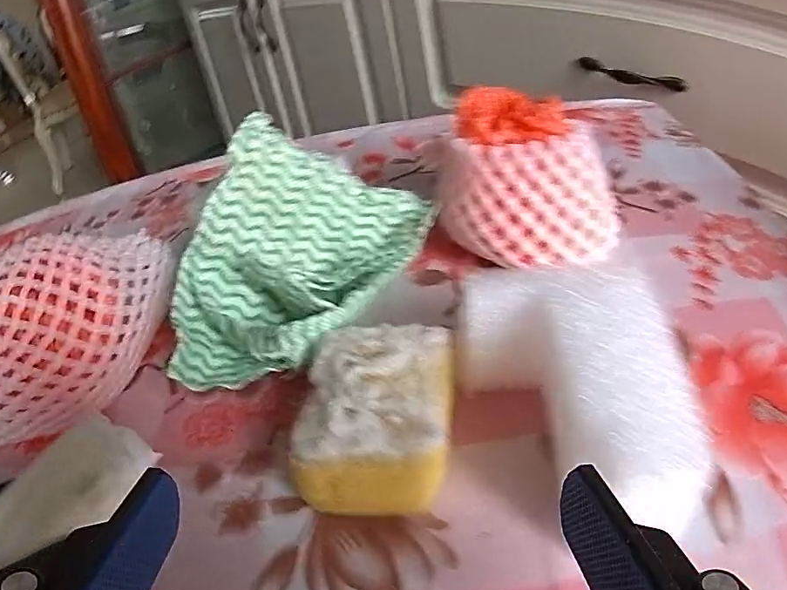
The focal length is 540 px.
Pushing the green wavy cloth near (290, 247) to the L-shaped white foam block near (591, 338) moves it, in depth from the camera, closer
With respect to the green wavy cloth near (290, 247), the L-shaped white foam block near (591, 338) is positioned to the right in the frame.
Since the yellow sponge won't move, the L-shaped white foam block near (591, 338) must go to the left in the image to meet it.
